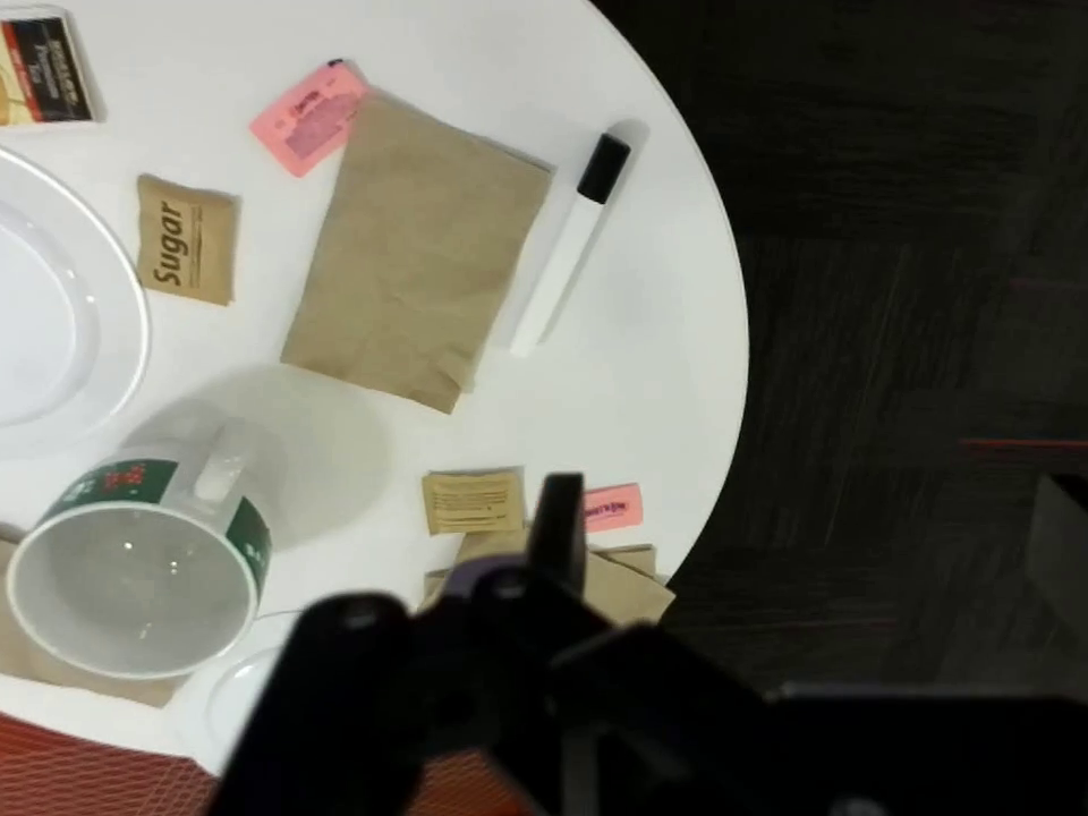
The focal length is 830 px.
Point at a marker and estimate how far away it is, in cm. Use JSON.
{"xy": [611, 154], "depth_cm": 46.0}
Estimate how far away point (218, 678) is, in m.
0.605
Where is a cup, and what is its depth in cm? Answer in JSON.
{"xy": [137, 564], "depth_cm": 51.8}
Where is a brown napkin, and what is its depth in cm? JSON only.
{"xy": [440, 196], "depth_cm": 46.6}
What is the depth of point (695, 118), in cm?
114.3
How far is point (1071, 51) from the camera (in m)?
1.204
